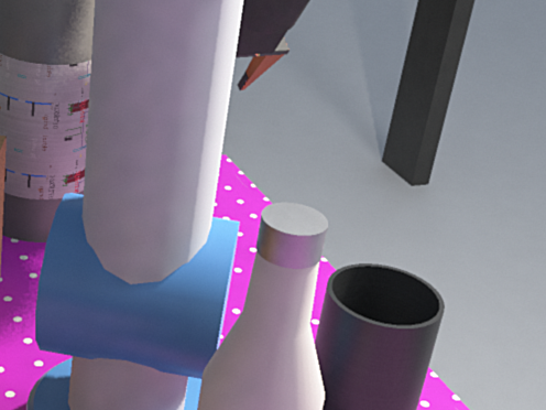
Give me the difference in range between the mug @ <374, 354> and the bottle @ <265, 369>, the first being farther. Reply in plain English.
Depth-wise, the mug @ <374, 354> exceeds the bottle @ <265, 369> by 18.1 cm.
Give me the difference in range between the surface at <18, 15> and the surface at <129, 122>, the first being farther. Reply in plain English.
Depth-wise, the surface at <18, 15> exceeds the surface at <129, 122> by 26.8 cm.
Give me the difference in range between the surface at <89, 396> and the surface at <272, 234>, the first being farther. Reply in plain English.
Depth-wise, the surface at <89, 396> exceeds the surface at <272, 234> by 14.5 cm.
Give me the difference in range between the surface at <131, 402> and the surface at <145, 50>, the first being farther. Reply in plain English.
Depth-wise, the surface at <131, 402> exceeds the surface at <145, 50> by 11.5 cm.
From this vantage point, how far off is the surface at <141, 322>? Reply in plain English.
The distance from the camera to the surface at <141, 322> is 57.3 cm.
